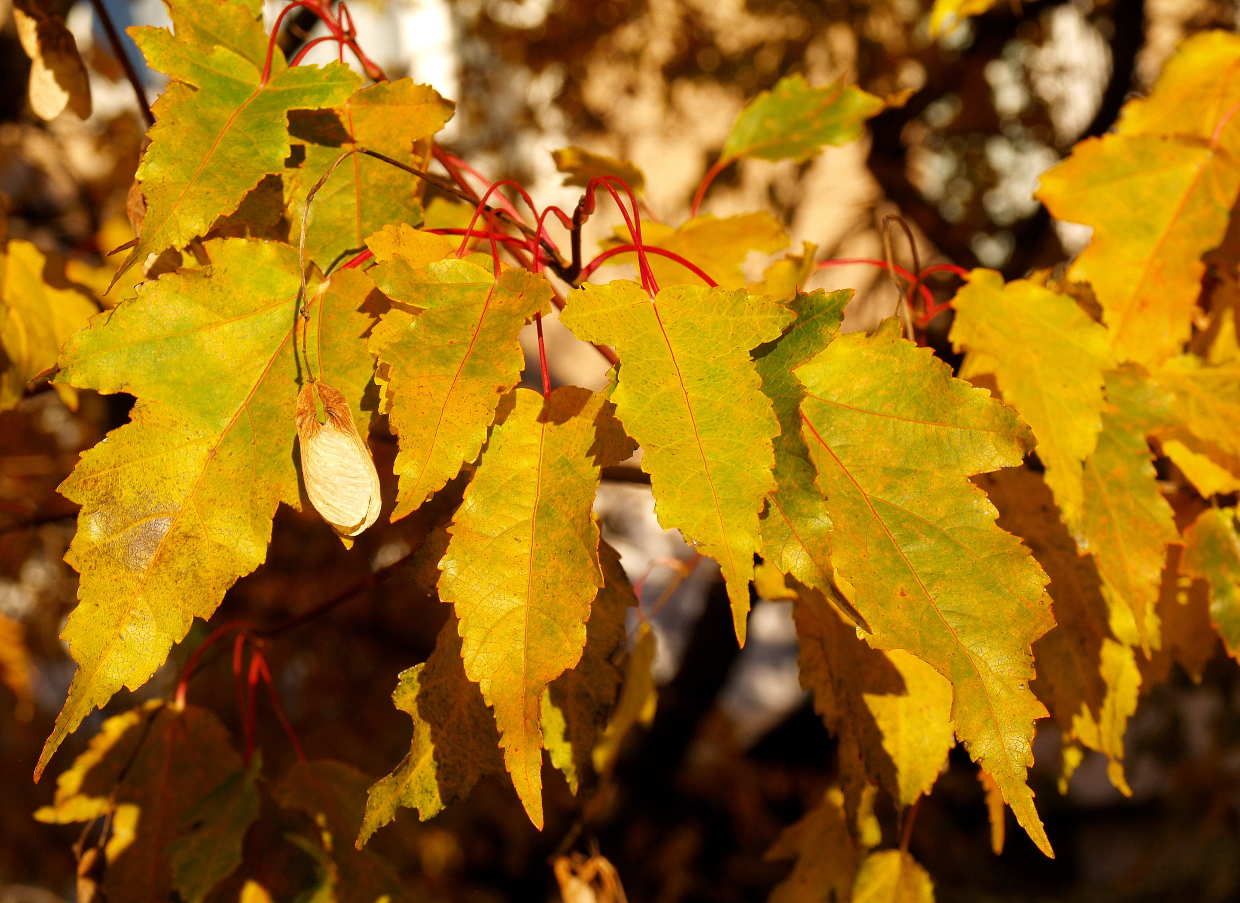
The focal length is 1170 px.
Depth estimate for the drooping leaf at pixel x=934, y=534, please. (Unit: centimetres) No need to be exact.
17 cm
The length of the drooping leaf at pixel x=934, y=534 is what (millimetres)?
82 mm
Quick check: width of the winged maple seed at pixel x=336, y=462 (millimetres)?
10 mm
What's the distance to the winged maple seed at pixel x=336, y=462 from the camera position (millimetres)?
168 mm
